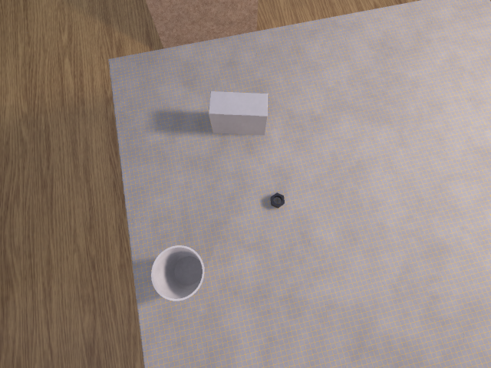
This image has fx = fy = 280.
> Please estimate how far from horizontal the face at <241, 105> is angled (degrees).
0°
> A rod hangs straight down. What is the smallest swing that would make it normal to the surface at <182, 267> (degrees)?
0°
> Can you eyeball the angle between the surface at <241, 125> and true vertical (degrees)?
0°
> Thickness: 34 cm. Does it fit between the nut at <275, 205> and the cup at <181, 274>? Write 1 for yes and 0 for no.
0
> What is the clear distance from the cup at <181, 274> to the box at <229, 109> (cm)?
24 cm
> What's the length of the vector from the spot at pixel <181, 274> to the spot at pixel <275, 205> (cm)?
22 cm
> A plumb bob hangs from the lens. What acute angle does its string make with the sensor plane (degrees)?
75°
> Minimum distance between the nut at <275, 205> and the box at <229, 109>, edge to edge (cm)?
13 cm
